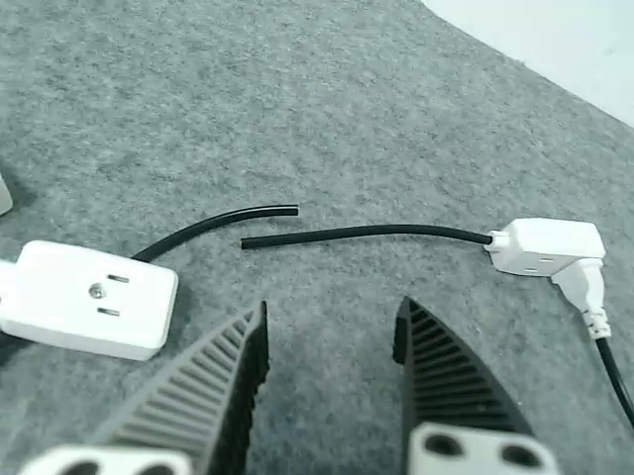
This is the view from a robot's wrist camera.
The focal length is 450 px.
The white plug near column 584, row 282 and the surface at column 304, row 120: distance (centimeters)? roughly 14.8 centimeters
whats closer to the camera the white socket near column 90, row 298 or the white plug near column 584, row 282 It looks like the white socket is nearer.
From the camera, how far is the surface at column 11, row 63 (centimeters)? Approximately 18.6 centimeters.
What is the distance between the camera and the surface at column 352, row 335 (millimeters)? 170 millimeters.
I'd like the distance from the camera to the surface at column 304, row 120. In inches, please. Approximately 8.4 inches.
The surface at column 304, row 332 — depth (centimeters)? That's 16.6 centimeters.
